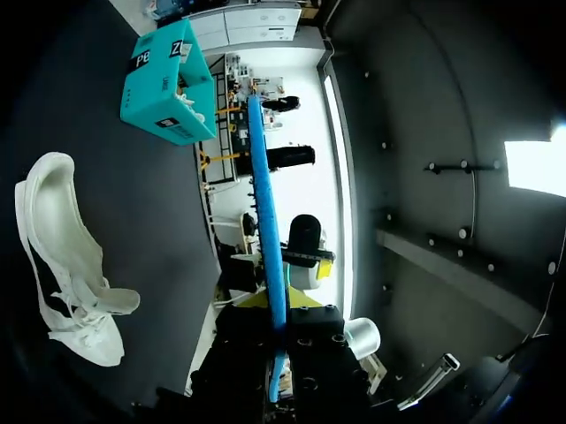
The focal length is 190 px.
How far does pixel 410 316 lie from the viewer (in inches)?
94.04

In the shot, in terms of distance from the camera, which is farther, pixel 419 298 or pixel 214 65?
pixel 214 65

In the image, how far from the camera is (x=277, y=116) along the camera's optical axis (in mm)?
3019

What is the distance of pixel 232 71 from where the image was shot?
2461 mm

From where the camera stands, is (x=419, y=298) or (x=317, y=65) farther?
(x=317, y=65)

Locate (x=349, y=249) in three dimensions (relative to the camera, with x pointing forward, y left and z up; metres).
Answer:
(3.237, -1.258, -0.602)

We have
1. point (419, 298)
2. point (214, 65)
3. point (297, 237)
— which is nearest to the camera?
point (297, 237)

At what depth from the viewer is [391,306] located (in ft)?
9.975

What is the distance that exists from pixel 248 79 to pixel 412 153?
3076mm

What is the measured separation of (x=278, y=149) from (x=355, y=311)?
141.95 inches

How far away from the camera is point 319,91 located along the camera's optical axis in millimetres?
3060

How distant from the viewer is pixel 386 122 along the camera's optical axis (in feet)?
8.386

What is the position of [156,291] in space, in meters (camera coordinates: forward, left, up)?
(0.366, 0.315, -0.187)

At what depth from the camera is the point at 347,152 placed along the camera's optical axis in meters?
2.882

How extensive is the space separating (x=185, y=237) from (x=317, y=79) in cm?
390.8

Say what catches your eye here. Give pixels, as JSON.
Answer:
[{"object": "shoe", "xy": [66, 264]}, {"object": "insole", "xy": [265, 221]}]

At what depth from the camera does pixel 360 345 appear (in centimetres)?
36.5

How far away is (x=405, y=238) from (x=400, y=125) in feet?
5.794
